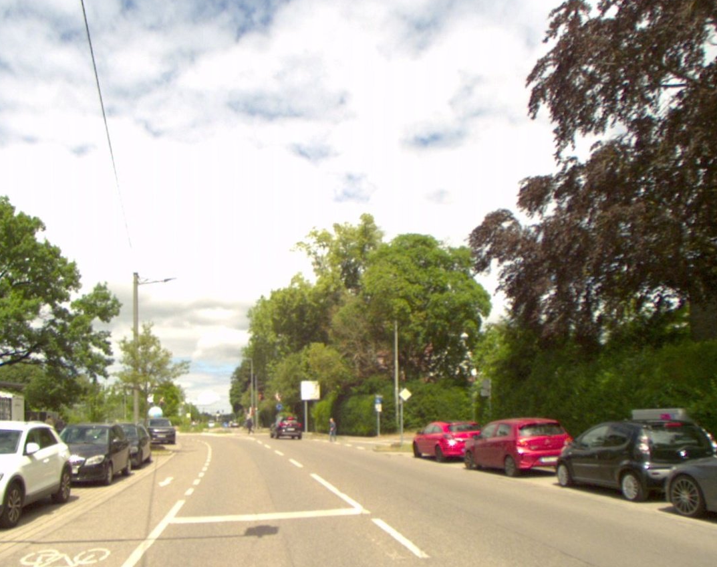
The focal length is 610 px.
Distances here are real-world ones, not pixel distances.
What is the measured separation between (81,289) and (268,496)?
110 feet

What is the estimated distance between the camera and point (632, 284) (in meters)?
24.2

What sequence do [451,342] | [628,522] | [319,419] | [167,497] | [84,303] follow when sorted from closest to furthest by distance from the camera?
1. [628,522]
2. [167,497]
3. [84,303]
4. [451,342]
5. [319,419]

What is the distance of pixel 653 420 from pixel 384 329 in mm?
33938

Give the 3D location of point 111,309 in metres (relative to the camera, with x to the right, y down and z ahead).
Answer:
(-18.28, 1.64, 43.16)

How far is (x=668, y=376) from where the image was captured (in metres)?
17.3

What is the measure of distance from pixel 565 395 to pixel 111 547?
1773 centimetres

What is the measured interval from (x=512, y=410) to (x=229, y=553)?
64.6 feet

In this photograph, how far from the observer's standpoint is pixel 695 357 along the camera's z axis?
1697 cm

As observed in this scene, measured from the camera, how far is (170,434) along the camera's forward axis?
34565 mm

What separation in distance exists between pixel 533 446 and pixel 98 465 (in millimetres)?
10554

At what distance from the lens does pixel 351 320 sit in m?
51.8

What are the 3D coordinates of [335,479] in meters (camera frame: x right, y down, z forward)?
(-0.57, 4.61, 14.05)

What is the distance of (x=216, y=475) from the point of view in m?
16.7

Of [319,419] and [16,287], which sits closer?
[16,287]

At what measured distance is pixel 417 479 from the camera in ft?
47.6

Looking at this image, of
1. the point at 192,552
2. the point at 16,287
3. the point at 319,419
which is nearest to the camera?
the point at 192,552

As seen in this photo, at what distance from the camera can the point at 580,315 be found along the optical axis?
19884mm

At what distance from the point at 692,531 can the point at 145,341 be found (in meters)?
22.6

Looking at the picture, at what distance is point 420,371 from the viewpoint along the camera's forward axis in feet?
160

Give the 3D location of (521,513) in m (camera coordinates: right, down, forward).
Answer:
(2.58, 3.67, 9.74)

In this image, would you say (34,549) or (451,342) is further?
(451,342)

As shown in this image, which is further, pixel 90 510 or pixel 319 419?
pixel 319 419
